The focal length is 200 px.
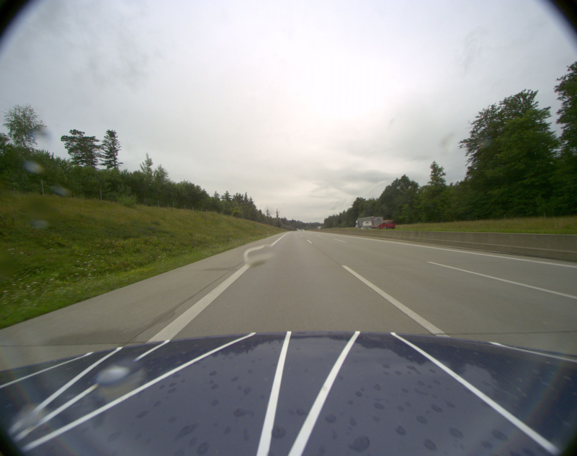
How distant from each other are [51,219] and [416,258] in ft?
67.5

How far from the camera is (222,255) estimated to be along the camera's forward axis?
13759mm

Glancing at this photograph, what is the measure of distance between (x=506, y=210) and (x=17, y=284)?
68.8 meters

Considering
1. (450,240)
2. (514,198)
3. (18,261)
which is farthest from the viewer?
(514,198)

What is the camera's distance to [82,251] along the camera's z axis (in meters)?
9.89

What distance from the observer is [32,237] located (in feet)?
30.6

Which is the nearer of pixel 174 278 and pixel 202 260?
pixel 174 278

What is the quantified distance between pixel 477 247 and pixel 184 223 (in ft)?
97.6

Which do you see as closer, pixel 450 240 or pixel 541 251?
pixel 541 251

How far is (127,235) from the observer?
1432 cm

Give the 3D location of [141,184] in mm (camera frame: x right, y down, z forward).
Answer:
(-32121, -9949, 43978)

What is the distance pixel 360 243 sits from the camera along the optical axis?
18635 millimetres

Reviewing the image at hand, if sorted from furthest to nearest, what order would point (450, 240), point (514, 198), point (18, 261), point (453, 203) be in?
point (453, 203)
point (514, 198)
point (450, 240)
point (18, 261)

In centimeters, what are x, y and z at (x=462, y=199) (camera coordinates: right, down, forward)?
(4670, -832, 5462)

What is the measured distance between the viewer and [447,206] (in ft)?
200

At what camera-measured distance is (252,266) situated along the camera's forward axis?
9190 mm

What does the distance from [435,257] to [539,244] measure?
12.7 ft

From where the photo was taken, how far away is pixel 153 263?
11.8 metres

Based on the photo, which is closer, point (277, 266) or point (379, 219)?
point (277, 266)

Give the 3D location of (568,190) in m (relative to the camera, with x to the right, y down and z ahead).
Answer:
(45.93, -6.57, 33.32)

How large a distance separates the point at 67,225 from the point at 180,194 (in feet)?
159

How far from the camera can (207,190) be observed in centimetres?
6908

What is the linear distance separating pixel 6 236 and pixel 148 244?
20.4 feet
